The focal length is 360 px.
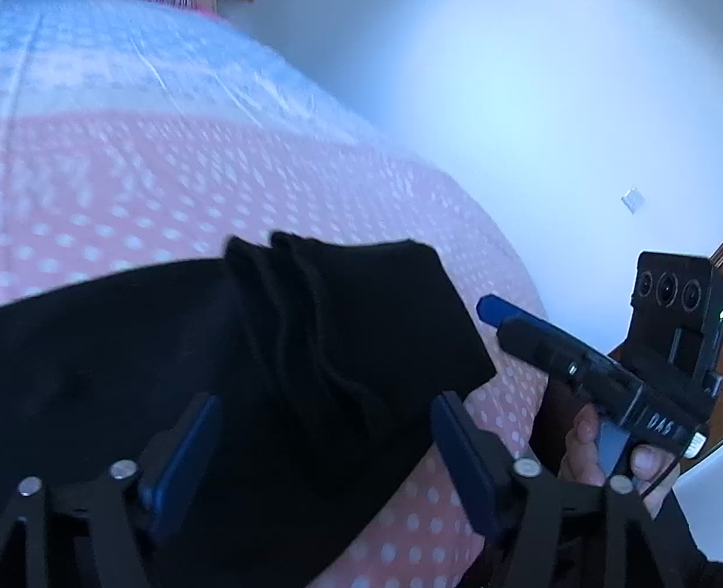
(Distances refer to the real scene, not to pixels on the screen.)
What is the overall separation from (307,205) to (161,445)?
0.274 m

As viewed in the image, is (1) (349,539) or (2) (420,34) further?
(2) (420,34)

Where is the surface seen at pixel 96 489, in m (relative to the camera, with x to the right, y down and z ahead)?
(-0.057, 0.043, 0.053)

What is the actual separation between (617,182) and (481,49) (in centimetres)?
74.8

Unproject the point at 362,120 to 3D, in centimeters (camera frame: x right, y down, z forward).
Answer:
(1.2, -42.8, 80.6)

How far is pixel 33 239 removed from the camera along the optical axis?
13.1 centimetres

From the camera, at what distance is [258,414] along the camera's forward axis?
5.83 inches

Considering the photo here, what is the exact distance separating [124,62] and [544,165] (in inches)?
50.06

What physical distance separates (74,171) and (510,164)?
4.393 ft

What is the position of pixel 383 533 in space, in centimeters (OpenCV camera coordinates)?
(1.4, 12.3, 15.4)

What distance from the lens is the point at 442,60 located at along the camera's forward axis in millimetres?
1274

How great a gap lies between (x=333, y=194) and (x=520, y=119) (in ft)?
3.751

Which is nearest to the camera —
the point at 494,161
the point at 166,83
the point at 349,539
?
the point at 349,539

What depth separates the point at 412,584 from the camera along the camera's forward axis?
140 millimetres

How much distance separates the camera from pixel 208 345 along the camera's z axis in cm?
15.5

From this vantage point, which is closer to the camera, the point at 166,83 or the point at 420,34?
the point at 166,83

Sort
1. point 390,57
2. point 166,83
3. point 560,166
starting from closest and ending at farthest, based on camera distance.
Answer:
1. point 166,83
2. point 560,166
3. point 390,57

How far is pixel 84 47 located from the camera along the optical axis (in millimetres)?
299

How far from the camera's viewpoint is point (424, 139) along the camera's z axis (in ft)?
4.592

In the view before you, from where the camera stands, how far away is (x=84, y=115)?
217 mm

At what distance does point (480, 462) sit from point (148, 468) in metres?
0.082

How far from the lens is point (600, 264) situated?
3.459ft

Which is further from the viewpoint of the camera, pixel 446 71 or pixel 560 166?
pixel 446 71
